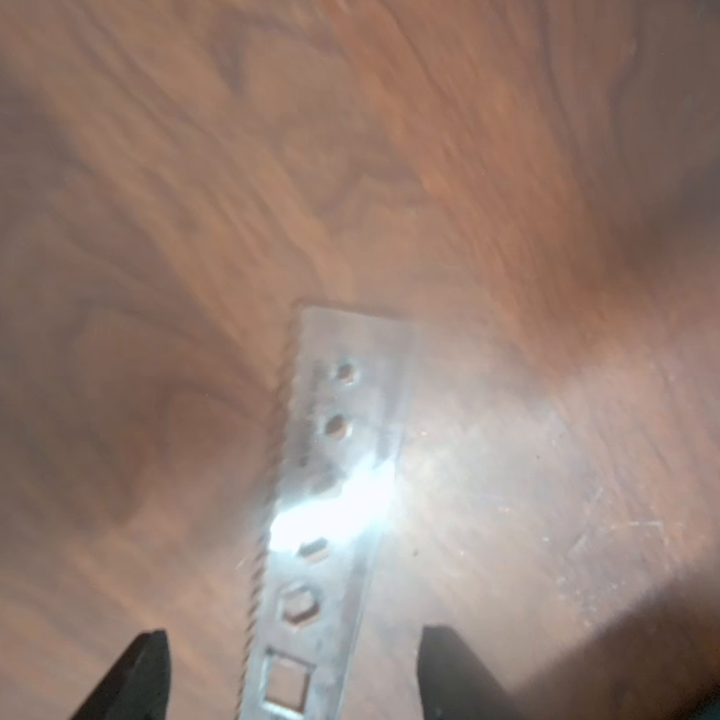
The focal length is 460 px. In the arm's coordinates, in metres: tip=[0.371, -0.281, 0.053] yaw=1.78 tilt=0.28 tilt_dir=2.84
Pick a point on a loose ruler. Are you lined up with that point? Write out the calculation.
Loose ruler: at (322, 531)
Going straight down, the gripper lands at: (282, 532)
Gap right in the image: about 0.012 m
Gap up in the image: about -0.001 m
Image right, in the arm's axes = (cos(yaw), sin(yaw)) = (cos(1.78), sin(1.78)) = (-0.208, 0.978)
Image up, in the arm's axes = (-sin(yaw), cos(yaw)) = (-0.978, -0.208)
Move = gap right * image right + gap up * image up = 0.012 * (-0.208, 0.978) + (-0.001) * (-0.978, -0.208) = (-0.002, 0.012) m
Target = tip + move = (0.371, -0.281) + (-0.002, 0.012) = (0.369, -0.269) m
Length of the move = sqrt((-0.002)^2 + 0.012^2) = 0.012 m
Lined up (within 0.02 m)? 0.012 < 0.02, so yes
